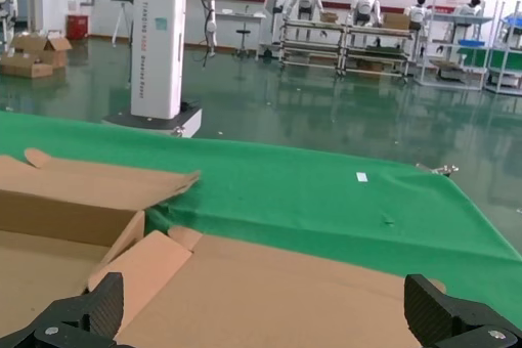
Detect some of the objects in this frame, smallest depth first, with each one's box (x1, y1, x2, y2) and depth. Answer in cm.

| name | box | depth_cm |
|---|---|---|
| brown cardboard box | [0, 49, 53, 79] | 476.0 |
| brown cardboard box | [11, 35, 72, 69] | 508.3 |
| metal workbench | [341, 25, 418, 80] | 607.3 |
| metal workbench | [417, 7, 494, 91] | 611.6 |
| brown cardboard box | [383, 12, 410, 31] | 621.7 |
| red box | [67, 14, 89, 40] | 690.9 |

